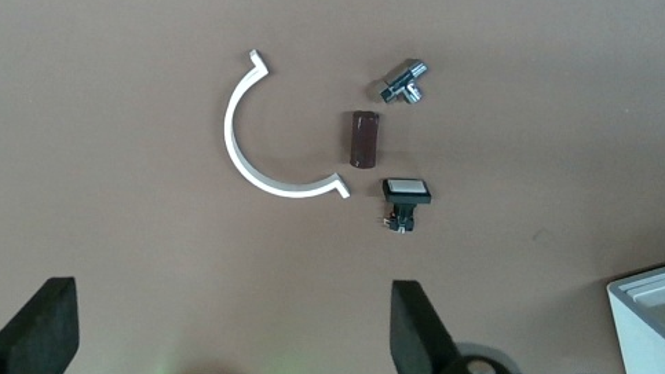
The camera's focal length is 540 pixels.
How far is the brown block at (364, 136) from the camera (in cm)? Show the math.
Actual size ≈ 6.4 cm
Endpoints: (363, 168), (365, 112)
Size in the image = √((365 - 363)² + (168 - 112)²) = 56 px
Distance = focal length · actual size / size in the image = 540 · 6.4 / 56 = 61.7 cm
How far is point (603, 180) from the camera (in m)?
0.630
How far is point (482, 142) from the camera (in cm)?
62.0
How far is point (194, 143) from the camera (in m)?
0.626
